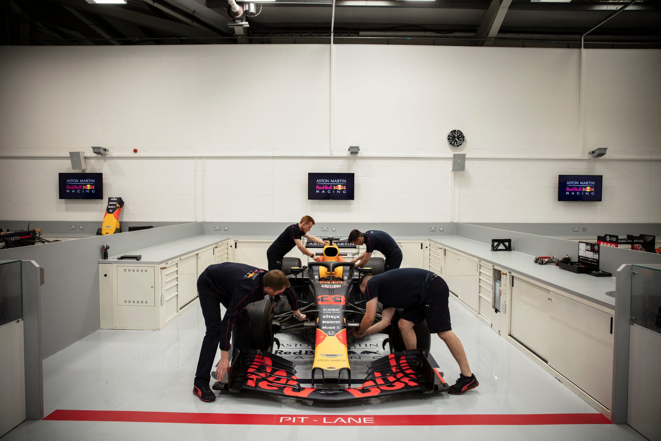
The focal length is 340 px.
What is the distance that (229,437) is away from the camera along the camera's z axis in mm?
1995

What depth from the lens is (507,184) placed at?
677 centimetres

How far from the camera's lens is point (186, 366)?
2932 mm

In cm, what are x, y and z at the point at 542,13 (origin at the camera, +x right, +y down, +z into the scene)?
(428, -418, 677)

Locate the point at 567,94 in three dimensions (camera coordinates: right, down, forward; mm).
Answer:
(4753, -2523, 6730)

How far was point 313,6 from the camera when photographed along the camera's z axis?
6.50 meters

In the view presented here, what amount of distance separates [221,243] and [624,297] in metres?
5.36

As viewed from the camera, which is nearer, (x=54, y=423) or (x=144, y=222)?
(x=54, y=423)

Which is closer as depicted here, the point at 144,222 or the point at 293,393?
the point at 293,393

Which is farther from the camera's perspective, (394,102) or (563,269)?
(394,102)

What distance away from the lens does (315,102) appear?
22.0 feet

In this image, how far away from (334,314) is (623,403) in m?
1.98

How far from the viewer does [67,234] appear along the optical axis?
21.9 feet

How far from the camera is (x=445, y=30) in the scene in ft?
23.4

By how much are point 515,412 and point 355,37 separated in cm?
651

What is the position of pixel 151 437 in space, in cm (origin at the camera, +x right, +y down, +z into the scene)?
(-107, 130, 200)

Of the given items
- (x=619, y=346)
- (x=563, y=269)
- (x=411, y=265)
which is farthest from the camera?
(x=411, y=265)

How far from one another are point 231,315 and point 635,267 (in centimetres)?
255

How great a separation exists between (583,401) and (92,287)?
15.3 ft

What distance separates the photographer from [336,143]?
6719 millimetres

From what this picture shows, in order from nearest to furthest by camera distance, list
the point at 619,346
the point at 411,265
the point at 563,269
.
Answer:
1. the point at 619,346
2. the point at 563,269
3. the point at 411,265

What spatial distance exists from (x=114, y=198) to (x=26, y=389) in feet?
17.0

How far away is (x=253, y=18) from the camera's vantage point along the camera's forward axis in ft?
22.7
